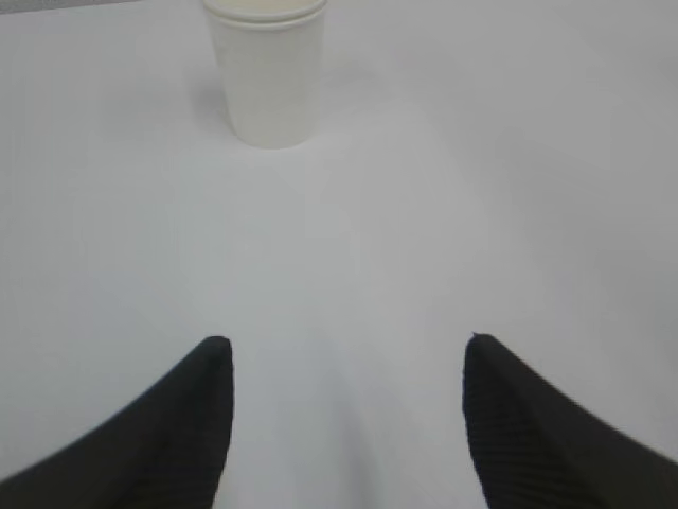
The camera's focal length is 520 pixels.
Along the viewing direction, how far away is the spot at pixel (74, 329)? I need it in centimeters. Round it. Tell me briefly. 22 centimeters.
how far away is the spot at pixel (467, 293) from the camera in this shot
I need it in centimeters. Round it. Tell me briefly. It's 24 centimeters away.
Distance of the cup near (267, 69) from the lens? I need it in centimeters. Round it. Tell me briefly. Roughly 27 centimeters from the viewpoint.
distance from the spot at pixel (74, 329) to the spot at pixel (662, 214)? I need it in centimeters. Round it. Tell me briefly. I get 30 centimeters.
Which lies at a shorter distance from the camera: the spot at pixel (662, 214) or the spot at pixel (60, 407)? Tell me briefly. the spot at pixel (60, 407)
